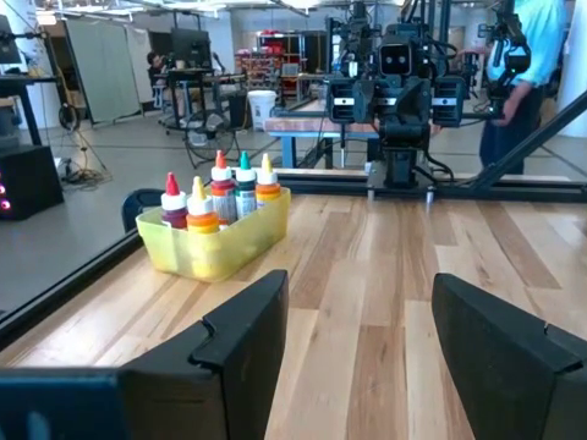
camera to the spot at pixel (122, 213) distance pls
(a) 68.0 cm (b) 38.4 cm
a

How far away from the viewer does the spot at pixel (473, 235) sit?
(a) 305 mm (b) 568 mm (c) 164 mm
b

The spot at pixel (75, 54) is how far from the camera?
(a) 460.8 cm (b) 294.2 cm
a

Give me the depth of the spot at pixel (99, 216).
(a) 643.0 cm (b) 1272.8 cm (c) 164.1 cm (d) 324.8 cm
d

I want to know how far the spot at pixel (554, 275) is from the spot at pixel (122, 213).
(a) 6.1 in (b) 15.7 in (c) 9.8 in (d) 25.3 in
d

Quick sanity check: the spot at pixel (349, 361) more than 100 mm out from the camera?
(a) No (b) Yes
b

